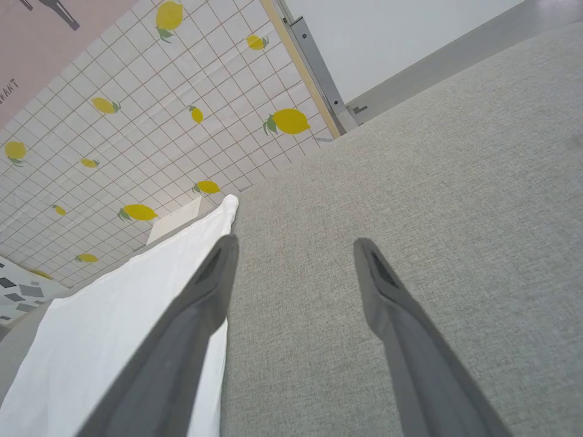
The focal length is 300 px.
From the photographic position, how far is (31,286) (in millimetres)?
1220

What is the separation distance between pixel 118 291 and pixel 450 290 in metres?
0.383

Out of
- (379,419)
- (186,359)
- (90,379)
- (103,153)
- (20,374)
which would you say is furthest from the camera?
(103,153)

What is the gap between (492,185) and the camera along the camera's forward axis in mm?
209

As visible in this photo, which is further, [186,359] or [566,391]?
[566,391]

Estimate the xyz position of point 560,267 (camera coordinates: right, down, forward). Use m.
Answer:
(0.145, 0.027, 0.159)

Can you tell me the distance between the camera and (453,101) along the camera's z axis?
0.971 feet

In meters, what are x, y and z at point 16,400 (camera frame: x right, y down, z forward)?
(-0.343, 0.227, 0.348)

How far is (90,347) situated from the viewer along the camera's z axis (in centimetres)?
32.9

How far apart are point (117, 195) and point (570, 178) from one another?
3.508 ft

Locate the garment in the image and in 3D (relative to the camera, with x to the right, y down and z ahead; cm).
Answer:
(109, 328), at (-20.8, 12.6, 33.4)

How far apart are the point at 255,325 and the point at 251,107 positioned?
69.1 centimetres

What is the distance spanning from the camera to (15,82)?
2.294 ft

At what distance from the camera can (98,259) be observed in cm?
114.6

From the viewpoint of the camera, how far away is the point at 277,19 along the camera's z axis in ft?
2.200

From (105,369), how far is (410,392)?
1.073 feet

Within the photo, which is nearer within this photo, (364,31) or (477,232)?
(477,232)

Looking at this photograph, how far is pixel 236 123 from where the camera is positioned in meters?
0.826
